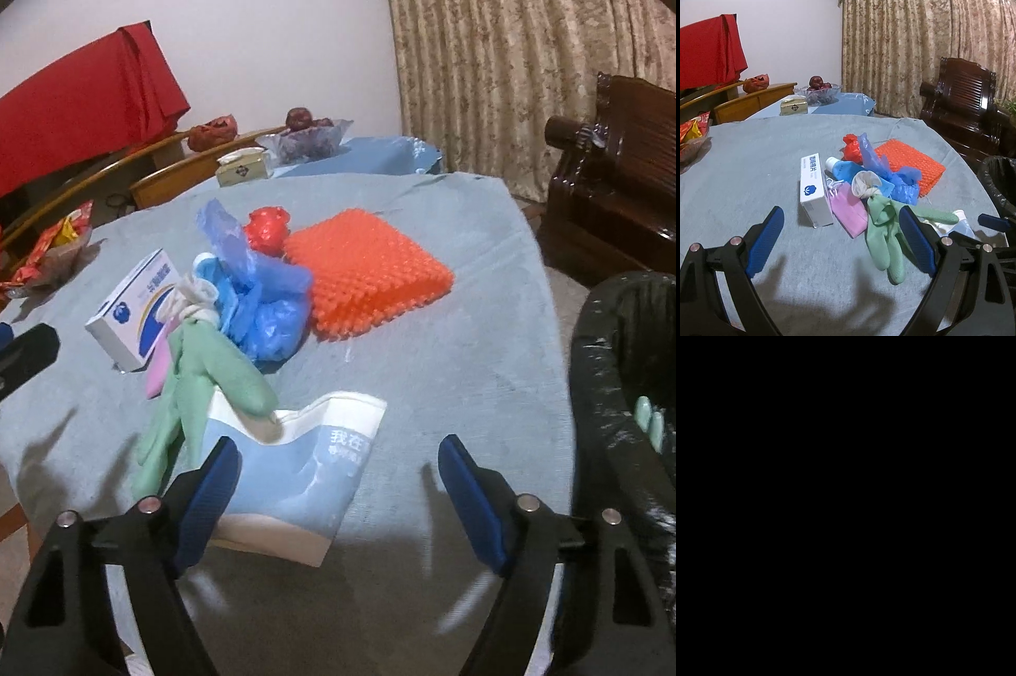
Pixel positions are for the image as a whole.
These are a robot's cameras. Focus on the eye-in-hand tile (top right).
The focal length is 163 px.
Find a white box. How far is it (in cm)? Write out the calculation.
Location: (812, 185)
Opposite edges: (799, 194), (824, 188)
Apparent span = √((824 - 799)² + (194 - 188)²) = 26 px
True span ≈ 3.2 cm
Distance = focal length · true span / apparent span = 163 · 3.2 / 26 = 20.1 cm
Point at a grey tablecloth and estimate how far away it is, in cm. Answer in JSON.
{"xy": [734, 177], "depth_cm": 30.7}
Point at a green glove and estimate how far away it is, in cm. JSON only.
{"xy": [882, 230], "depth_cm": 19.5}
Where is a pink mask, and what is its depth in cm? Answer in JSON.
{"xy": [849, 212], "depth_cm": 21.8}
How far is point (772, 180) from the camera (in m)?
0.301
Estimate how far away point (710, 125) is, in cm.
104.0
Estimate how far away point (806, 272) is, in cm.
15.8
